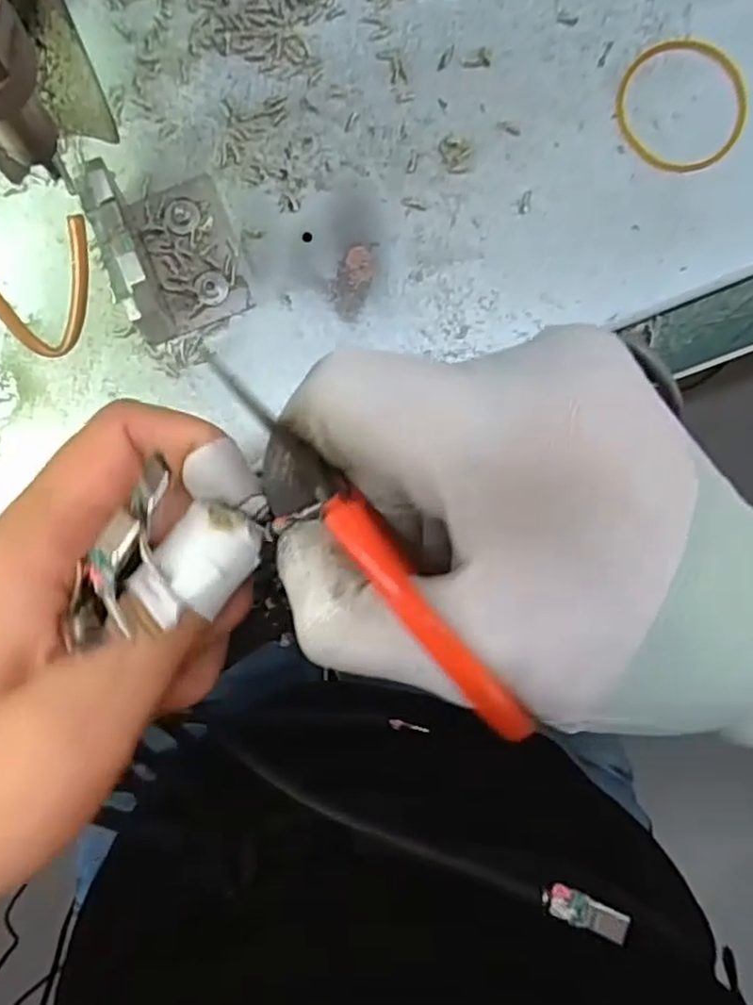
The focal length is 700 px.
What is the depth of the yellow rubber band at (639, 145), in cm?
25.0
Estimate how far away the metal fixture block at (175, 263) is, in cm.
22.9
